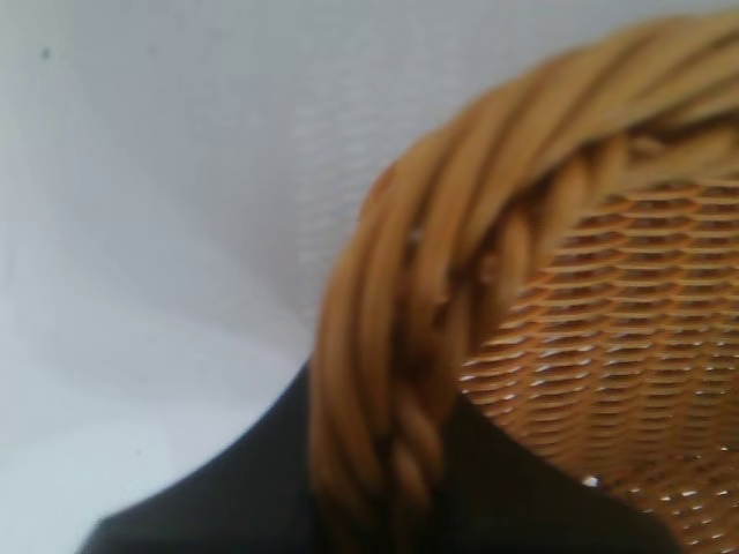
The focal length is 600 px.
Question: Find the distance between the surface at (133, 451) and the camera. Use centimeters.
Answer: ~21.9 cm.

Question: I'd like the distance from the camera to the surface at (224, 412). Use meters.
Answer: ~0.222 m.

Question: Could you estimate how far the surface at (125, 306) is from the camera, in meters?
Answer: ~0.194 m.

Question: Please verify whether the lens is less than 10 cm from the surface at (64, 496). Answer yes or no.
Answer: No.

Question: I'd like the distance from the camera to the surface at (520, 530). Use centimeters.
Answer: ~5.5 cm.

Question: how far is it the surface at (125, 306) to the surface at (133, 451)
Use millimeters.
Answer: ~60 mm.

